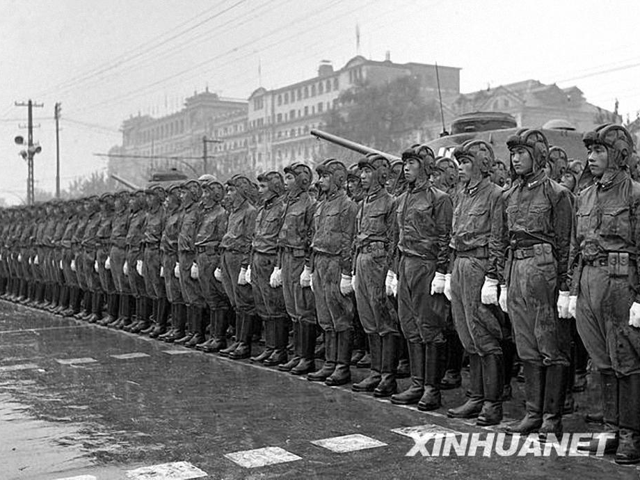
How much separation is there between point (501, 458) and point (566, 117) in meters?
51.7

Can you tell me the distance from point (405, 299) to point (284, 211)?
2.38 meters

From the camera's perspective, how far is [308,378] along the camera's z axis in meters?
8.65

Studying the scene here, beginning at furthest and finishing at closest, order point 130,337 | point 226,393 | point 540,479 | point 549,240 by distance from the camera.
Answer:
point 130,337 → point 226,393 → point 549,240 → point 540,479

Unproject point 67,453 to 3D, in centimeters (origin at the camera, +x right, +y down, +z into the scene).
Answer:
(-173, 147, 597)

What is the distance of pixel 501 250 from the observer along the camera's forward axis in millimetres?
6619

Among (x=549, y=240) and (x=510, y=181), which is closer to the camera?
(x=549, y=240)

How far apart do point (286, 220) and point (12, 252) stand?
10931 millimetres

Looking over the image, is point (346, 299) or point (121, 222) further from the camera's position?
point (121, 222)

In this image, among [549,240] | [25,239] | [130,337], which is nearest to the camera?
[549,240]

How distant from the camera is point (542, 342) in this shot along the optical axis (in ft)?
20.5

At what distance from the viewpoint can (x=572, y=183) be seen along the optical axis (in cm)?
867

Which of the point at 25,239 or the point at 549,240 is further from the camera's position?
the point at 25,239

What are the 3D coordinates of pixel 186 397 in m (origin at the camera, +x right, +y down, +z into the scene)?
(-1.20, 1.42, 7.81)

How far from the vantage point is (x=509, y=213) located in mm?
6522

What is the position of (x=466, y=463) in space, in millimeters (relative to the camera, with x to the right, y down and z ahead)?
(941, 1437, 5587)

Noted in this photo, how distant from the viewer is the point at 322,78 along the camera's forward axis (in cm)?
6925

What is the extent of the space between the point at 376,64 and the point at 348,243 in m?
57.3

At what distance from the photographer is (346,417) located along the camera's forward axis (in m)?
6.91

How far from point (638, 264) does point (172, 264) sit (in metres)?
7.17

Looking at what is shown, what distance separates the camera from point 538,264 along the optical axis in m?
6.28

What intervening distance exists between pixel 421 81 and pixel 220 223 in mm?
53518

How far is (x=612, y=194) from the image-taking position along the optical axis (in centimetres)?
580
